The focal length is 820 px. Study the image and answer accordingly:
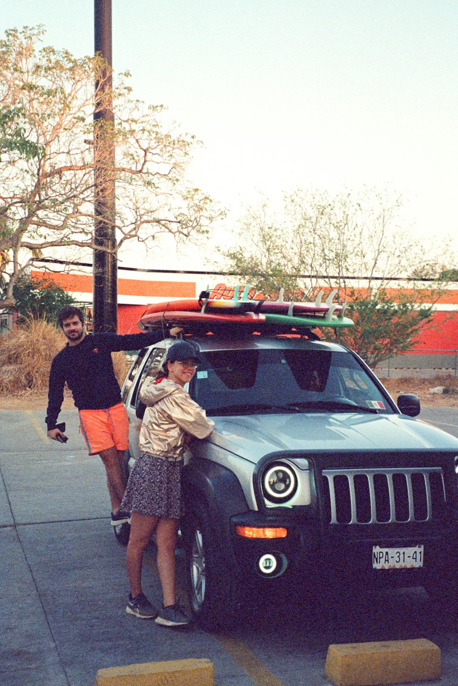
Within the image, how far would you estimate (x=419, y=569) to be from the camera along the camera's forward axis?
4.38 m

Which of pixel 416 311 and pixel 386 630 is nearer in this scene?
pixel 386 630

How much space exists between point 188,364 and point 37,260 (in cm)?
1981

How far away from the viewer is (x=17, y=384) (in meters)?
20.8

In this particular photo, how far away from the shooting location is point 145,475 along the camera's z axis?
4947 millimetres

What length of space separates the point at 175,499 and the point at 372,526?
1.25 metres

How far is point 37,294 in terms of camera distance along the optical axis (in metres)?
30.2

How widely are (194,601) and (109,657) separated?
0.70 meters

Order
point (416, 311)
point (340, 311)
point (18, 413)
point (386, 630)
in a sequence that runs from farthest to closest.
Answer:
point (416, 311) > point (18, 413) > point (340, 311) > point (386, 630)

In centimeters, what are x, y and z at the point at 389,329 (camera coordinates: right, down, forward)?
(449, -38, 2272)

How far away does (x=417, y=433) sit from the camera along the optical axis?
498 cm

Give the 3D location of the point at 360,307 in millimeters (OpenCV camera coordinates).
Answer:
(3628, -978, 22432)

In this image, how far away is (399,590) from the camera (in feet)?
19.0

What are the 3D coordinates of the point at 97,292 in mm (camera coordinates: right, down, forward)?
(-2723, -1050, 16967)

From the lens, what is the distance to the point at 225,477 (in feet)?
15.2

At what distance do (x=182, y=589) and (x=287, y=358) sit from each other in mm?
1827

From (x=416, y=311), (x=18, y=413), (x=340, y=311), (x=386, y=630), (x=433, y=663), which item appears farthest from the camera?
(x=416, y=311)

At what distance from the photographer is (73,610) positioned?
5340 millimetres

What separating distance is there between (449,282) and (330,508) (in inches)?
826

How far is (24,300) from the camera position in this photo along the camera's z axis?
30.0 meters

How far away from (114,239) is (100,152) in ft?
7.28

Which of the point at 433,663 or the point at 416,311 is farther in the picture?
the point at 416,311

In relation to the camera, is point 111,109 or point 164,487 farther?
point 111,109
